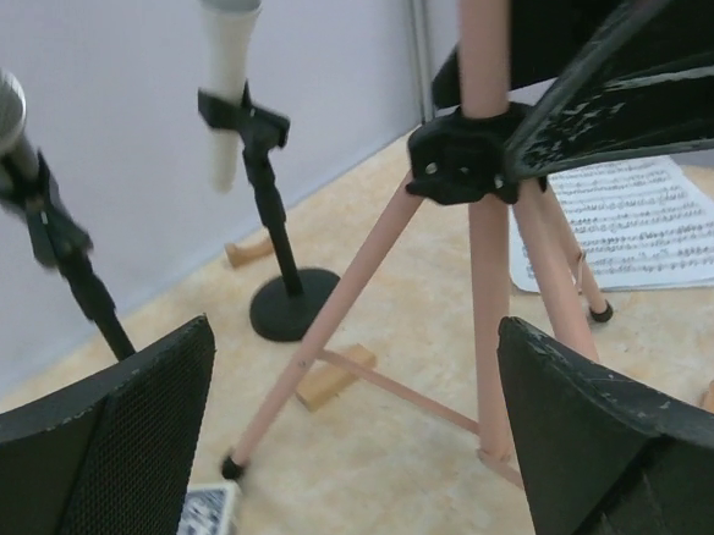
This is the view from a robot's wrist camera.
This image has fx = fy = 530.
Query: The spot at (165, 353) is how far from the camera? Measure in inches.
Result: 4.5
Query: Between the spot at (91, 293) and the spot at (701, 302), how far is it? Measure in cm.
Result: 53.4
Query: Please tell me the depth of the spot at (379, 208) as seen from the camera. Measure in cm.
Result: 72.6
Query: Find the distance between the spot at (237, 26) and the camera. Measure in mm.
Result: 381
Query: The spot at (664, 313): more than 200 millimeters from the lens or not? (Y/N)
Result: Y
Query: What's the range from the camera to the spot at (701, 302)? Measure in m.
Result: 0.484
